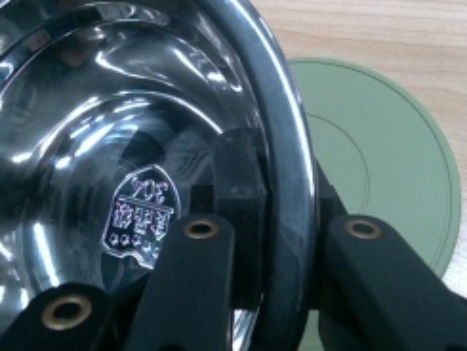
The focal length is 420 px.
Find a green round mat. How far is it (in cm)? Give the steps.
Location: (380, 159)
Opposite edges: (325, 59), (448, 256)
Apparent size = √((448 − 325)² + (256 − 59)²) = 232 px
Actual size ≈ 12.0 cm
Depth = focal length × actual size / apparent size = 420 × 12.0 / 232 = 21.7 cm
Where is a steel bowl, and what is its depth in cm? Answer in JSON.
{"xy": [65, 159], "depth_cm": 17.7}
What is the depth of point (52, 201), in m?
0.18
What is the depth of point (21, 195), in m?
0.18
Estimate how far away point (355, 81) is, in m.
0.23
